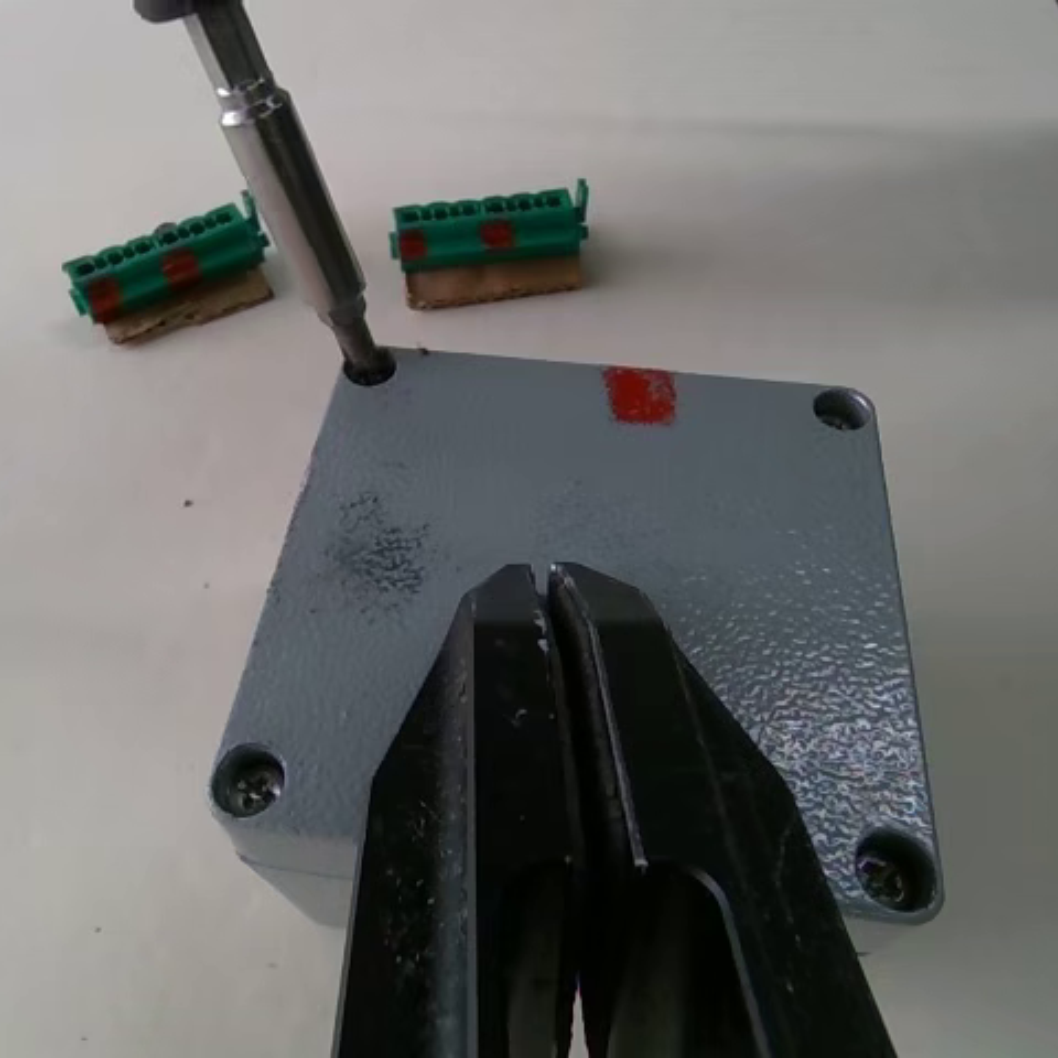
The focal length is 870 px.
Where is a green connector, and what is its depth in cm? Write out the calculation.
Position in the image: (137, 274)
Endpoints: (155, 232), (178, 291)
Size in pixels = √((178 − 155)² + (291 − 232)²) = 63 px
True size ≈ 1.5 cm
Depth = focal length × true size / size in pixels = 870 × 1.5 / 63 = 20.7 cm
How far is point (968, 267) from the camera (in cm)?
22.3
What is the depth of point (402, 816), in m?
0.064
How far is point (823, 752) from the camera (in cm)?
9.6
